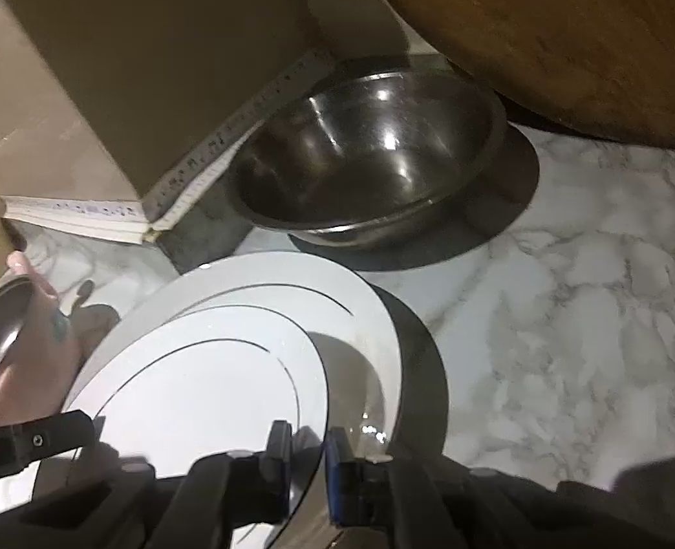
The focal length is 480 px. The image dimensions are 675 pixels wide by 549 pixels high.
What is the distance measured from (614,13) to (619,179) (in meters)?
0.113

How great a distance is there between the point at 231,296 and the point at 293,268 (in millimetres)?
44

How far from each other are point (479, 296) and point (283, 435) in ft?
0.539

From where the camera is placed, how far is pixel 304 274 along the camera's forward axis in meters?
0.271

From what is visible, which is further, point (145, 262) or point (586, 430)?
point (145, 262)

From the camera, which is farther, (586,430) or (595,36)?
(595,36)

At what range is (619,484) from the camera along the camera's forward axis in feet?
0.539

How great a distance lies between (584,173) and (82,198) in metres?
0.396

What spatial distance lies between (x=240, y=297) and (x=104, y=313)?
168 mm

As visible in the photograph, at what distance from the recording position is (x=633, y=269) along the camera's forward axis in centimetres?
23.4

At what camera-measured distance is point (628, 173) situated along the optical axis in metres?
0.285

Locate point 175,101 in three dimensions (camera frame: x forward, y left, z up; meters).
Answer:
(0.317, 0.114, 0.127)

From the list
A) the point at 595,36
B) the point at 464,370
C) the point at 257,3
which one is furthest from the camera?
the point at 257,3

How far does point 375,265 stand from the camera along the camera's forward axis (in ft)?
0.987

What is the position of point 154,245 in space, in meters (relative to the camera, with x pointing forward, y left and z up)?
(0.314, 0.124, 0.022)

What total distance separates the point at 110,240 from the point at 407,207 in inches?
9.08

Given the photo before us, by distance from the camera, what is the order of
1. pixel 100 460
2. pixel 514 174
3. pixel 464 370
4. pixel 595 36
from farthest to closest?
pixel 514 174, pixel 595 36, pixel 464 370, pixel 100 460

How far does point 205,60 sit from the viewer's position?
330mm

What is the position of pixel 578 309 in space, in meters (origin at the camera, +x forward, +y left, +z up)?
(0.231, -0.127, -0.016)

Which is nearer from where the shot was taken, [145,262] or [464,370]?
[464,370]

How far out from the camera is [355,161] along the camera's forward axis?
14.72 inches

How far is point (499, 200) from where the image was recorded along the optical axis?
307 mm

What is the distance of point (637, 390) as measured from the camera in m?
0.189
